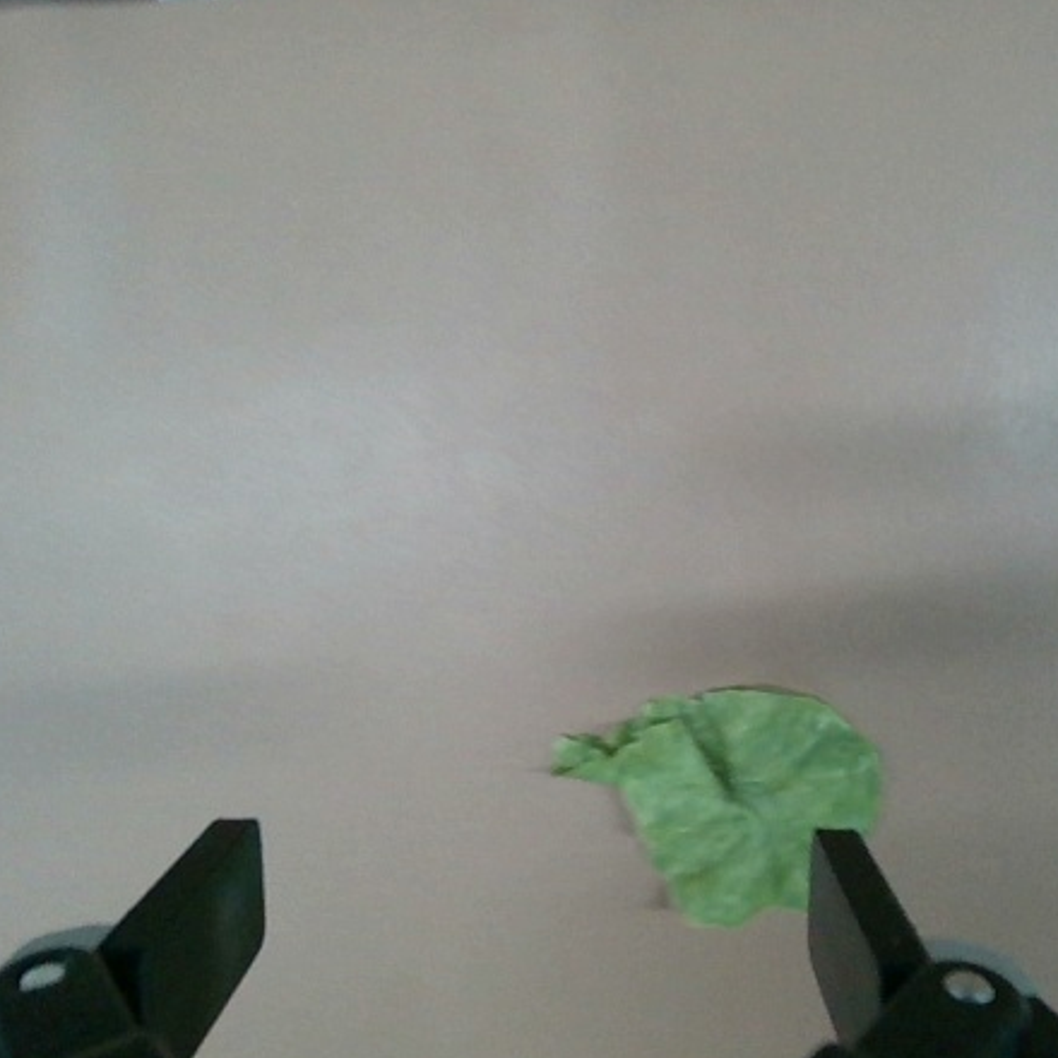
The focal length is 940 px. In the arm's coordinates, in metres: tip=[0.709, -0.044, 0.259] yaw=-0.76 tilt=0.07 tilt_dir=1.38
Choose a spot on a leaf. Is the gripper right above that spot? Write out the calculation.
Leaf: pixel (729, 775)
Where the gripper would land: (598, 644)
Error right in the image ~ 0.058 m
Error up in the image ~ -0.059 m
Image right, in the arm's axes = (cos(yaw), sin(yaw)) = (cos(-0.76), sin(-0.76)) = (0.725, -0.689)
Image up, in the arm's axes = (-sin(yaw), cos(yaw)) = (0.689, 0.725)
Move = error right * image right + error up * image up = 0.058 * (0.725, -0.689) + (-0.059) * (0.689, 0.725) = (0.001, -0.083) m
Goal = tip + move = (0.709, -0.044) + (0.001, -0.083) = (0.710, -0.127) m
Length of the move = sqrt(0.001**2 + (-0.083)**2) = 0.083 m
Lined up (within 0.02 m)? 0.083 >= 0.02, so no
